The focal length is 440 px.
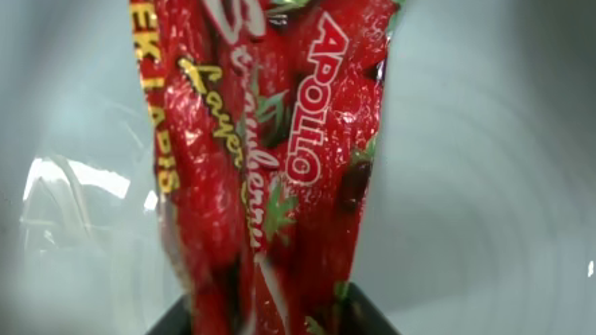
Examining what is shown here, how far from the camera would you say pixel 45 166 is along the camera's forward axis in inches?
3.34

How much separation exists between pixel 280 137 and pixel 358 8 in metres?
0.028

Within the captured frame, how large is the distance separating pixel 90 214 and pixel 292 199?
0.044m

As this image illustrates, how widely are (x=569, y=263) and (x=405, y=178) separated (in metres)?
0.042

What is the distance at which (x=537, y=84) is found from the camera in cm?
9.1

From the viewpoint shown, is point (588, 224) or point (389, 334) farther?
point (588, 224)

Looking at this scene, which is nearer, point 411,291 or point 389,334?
point 389,334

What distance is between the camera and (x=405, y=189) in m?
0.095

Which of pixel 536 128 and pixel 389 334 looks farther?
pixel 536 128

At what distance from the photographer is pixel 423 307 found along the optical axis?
10.1cm

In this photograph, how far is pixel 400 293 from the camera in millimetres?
100

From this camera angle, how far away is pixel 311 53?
78mm

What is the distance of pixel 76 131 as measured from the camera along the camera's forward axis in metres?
0.084

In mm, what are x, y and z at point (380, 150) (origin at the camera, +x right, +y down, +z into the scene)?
(17, -4, 90)

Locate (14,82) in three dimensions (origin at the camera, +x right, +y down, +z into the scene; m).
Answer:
(-0.052, -0.015, 0.076)

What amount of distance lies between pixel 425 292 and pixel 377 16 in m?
0.061

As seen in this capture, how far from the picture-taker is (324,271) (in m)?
0.087

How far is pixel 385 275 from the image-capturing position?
0.099m

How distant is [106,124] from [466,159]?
0.075 metres

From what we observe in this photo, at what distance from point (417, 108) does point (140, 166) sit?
59 mm

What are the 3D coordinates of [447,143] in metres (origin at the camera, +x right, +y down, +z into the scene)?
(0.031, -0.005, 0.093)
